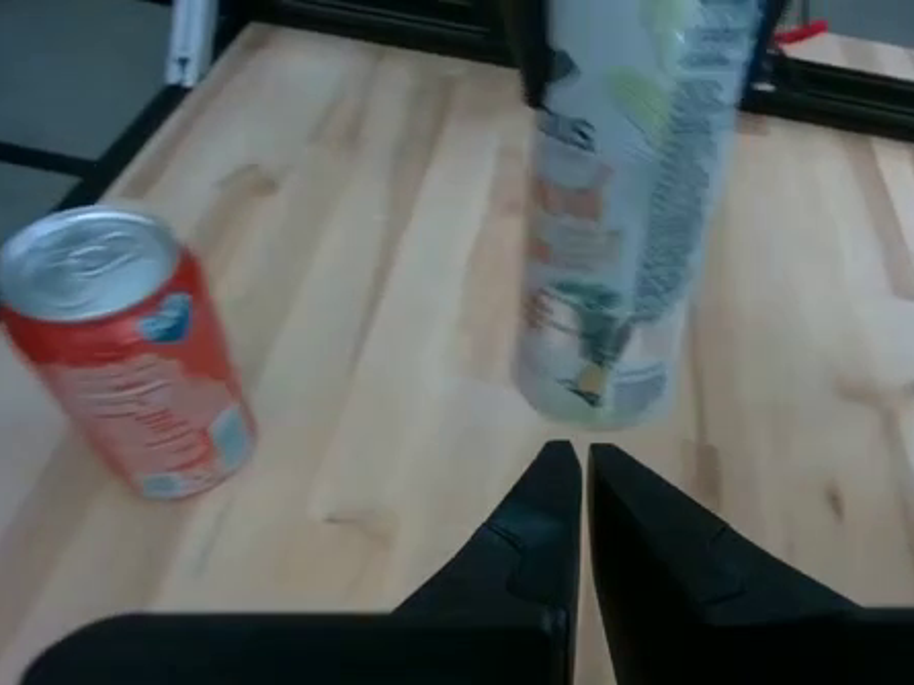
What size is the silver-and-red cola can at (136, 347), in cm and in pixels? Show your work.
Actual size ≈ 12.4 cm
Edges: (49, 217), (223, 478)
Size in pixels = √((223 − 49)² + (478 − 217)²) = 314 px
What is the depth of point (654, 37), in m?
0.158
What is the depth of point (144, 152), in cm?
44.1
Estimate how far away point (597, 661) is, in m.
0.281
